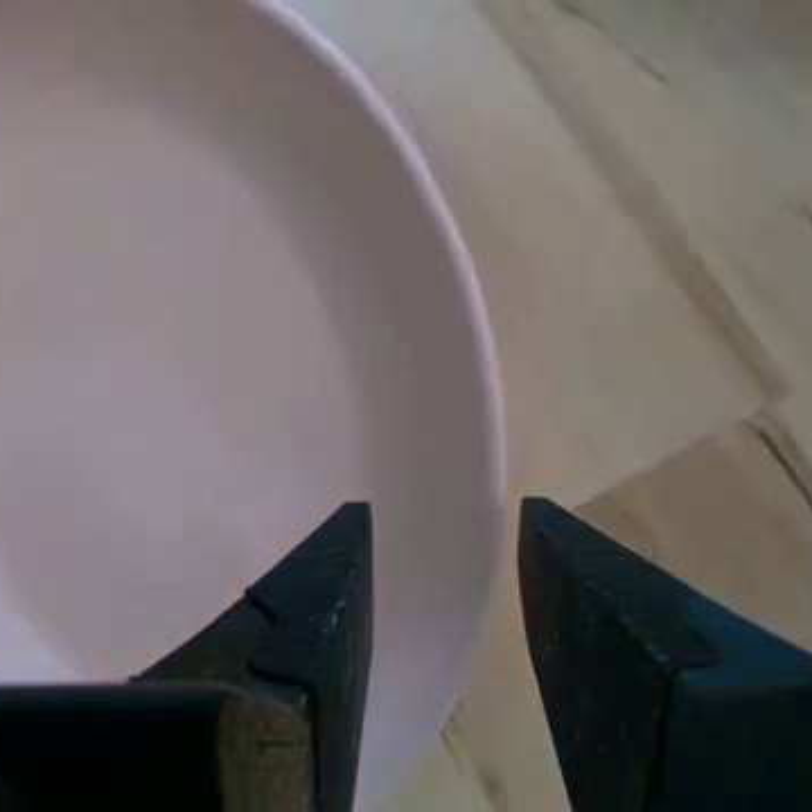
how much up/down does the arm need to go, in the gripper's frame, to face the tan plate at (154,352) straight on
In cm, please.
According to the wrist camera, the tan plate sits relative to the claw's center line at 0.5 centimetres up.
In order to align with the tan plate, should the arm translate left or right?
With respect to the fingers, the tan plate is located on the left.
How far ahead of the fingertips is the tan plate, measured along the gripper's pointing direction? In cm, please.
The gripper's remaining advance to be level with the tan plate is 7.7 centimetres.
